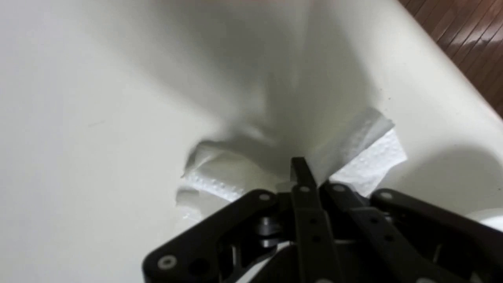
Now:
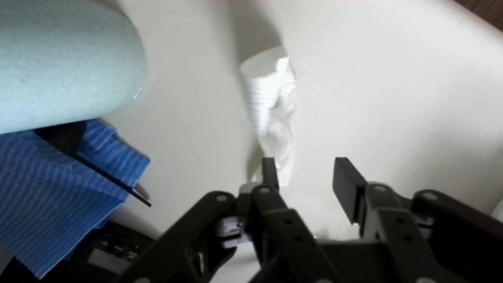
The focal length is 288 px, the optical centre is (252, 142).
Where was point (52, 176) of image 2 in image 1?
out of view
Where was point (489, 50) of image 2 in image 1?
[399, 41]
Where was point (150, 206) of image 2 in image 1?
out of view
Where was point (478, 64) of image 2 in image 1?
[385, 59]
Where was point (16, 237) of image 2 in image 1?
out of view
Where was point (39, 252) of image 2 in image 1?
out of view
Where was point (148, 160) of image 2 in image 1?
out of view
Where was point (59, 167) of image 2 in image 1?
out of view
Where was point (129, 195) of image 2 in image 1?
out of view
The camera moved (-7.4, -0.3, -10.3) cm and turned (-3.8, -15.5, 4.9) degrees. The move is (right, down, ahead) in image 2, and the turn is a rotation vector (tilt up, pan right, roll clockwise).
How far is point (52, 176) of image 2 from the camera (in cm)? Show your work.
In image 1: out of view, so can't triangulate
Depth ≈ 26.5 cm
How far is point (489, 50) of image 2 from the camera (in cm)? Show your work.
In image 1: (399, 41)
Lens distortion: small
With the camera's turn undone = (399, 41) rotated by (3.8, 15.5, -4.9) degrees = (510, -24)
Disparity in y = -24 - 50 = -74 px
Pixels from centre = -24 - 142 = -166 px
Depth = (focal length × move down - pixels from centre × move ahead) / disparity = (288 × (-0.3) - (-166) × (-10.3)) / (-74) = (-86.4 - 1709.8) / (-74) = -1796.2 / (-74) = 24.3 cm
